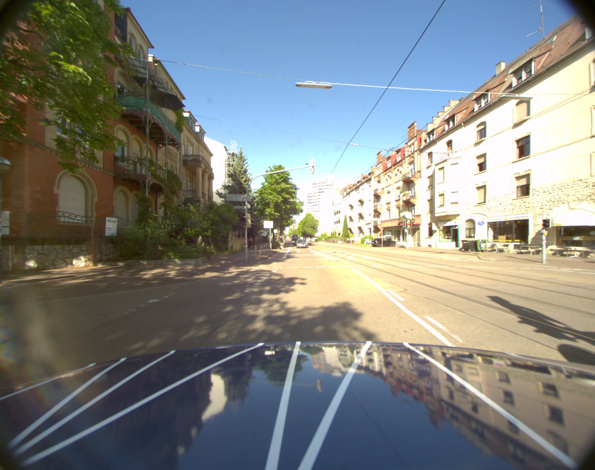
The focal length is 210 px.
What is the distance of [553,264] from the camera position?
13236mm

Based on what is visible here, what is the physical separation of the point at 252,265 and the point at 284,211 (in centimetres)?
2900

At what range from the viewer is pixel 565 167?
16.0m

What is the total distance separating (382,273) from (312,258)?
7.14 metres

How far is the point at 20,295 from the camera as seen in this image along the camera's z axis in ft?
18.9

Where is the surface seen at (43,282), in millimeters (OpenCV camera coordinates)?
(-8628, 1526, 7073)

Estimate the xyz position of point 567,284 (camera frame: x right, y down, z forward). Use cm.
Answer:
(941, 165, 733)

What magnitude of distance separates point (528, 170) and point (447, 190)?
7618 mm

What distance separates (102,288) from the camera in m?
6.74

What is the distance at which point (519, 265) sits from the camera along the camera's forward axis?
13.4 meters

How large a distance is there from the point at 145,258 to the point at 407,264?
47.1 ft

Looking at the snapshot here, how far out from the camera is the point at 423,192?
31.8 meters

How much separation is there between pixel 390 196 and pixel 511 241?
2395 centimetres

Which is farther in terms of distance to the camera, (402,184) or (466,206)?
(402,184)

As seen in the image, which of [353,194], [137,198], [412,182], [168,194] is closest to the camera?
[137,198]

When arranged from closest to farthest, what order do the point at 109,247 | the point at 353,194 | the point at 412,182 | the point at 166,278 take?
1. the point at 166,278
2. the point at 109,247
3. the point at 412,182
4. the point at 353,194

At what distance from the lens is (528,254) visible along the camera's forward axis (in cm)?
1821

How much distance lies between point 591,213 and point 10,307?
29.2m

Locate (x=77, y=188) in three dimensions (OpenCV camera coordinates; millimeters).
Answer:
(-11355, -2529, 10728)

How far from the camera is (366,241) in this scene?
47595 mm

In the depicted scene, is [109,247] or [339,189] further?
[339,189]

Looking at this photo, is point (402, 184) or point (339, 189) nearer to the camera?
point (402, 184)

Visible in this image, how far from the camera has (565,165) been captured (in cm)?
1593
